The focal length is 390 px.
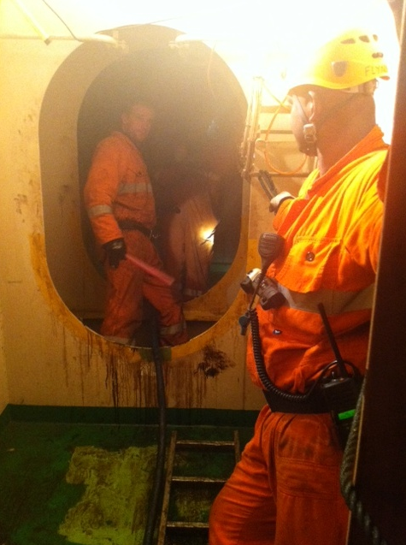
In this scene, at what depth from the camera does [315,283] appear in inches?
55.2

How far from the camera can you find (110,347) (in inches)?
118

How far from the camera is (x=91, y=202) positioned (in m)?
3.35

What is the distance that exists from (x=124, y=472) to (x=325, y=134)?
2.40 m

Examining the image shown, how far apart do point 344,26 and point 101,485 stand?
285 centimetres

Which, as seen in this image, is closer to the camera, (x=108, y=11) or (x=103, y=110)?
(x=108, y=11)

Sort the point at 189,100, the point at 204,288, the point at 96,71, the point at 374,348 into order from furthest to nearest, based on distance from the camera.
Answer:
the point at 189,100 → the point at 204,288 → the point at 96,71 → the point at 374,348

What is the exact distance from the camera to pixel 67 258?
12.6 ft

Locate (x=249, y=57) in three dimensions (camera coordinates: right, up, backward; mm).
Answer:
(296, 1376, -2508)

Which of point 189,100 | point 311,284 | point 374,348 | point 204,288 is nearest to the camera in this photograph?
point 374,348

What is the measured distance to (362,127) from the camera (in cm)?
158

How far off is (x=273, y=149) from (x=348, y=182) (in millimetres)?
1319

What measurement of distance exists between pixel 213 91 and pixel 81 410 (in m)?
3.79

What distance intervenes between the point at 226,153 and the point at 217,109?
63 cm

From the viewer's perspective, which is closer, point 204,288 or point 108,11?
point 108,11

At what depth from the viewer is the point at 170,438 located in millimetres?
2975

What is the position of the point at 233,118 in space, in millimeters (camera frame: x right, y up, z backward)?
(374, 1869, -4750)

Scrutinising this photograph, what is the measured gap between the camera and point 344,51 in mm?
1602

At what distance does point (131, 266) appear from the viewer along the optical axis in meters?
3.53

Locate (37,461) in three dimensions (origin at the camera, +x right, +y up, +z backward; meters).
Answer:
(-1.15, -1.31, -2.72)

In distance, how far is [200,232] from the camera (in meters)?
4.50

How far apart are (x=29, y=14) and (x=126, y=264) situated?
1.91 metres

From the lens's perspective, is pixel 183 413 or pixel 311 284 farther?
pixel 183 413
